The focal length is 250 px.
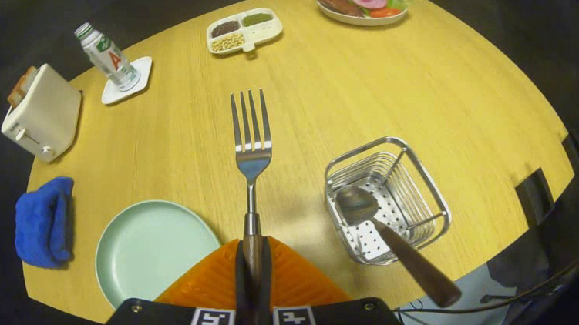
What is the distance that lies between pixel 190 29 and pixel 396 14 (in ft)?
1.736

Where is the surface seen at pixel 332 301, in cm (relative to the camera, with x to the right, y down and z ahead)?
(1.9, 6.2, 8.4)

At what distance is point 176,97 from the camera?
0.416 meters

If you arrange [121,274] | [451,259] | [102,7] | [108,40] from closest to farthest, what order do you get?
[451,259]
[121,274]
[108,40]
[102,7]

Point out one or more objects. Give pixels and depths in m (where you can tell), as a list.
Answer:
- spoon [392, 238]
- wire cutlery holder [386, 197]
- white toaster [42, 112]: 0.308 m
- pale green plate [149, 250]: 0.263 m
- fork [250, 142]
- blue cloth [43, 222]

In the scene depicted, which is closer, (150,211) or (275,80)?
(150,211)

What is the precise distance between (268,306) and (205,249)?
201mm

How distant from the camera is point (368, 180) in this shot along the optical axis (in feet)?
0.879

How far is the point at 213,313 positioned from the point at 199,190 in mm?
258

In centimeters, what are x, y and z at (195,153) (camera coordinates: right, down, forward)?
(-13.3, -1.3, 34.0)

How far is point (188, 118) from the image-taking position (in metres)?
0.380

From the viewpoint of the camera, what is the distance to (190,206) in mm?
297

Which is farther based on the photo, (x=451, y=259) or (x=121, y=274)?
(x=121, y=274)

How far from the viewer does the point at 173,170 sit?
0.332 m

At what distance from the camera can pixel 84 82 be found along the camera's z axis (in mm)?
553

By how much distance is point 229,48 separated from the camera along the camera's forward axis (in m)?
0.438

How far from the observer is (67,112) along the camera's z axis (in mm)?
395

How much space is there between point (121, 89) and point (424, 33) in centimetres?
67.1
